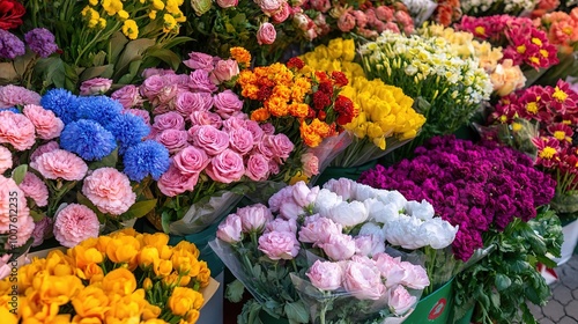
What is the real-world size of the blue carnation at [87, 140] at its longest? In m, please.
0.086 m

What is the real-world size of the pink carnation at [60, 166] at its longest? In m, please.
0.085 m

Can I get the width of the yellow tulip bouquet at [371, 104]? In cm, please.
24.9 cm

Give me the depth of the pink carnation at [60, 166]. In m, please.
1.289 m

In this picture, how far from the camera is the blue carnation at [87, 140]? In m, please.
1.317 m

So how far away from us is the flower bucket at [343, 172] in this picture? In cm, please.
180.7 cm

